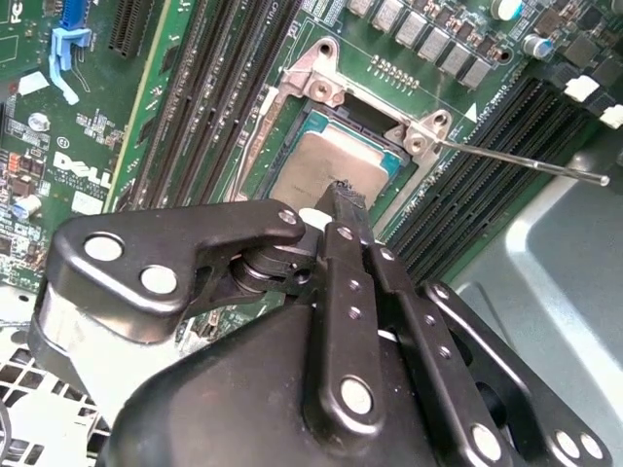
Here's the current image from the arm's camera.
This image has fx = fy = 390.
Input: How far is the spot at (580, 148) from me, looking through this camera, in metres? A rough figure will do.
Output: Around 0.17 m
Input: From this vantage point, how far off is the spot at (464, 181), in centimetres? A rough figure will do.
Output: Around 18 cm
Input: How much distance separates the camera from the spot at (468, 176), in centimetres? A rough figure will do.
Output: Around 17 cm
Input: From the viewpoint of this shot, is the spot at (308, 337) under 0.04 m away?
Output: No
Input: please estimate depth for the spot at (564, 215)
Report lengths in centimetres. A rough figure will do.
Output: Around 17 cm
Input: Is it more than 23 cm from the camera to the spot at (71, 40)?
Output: No
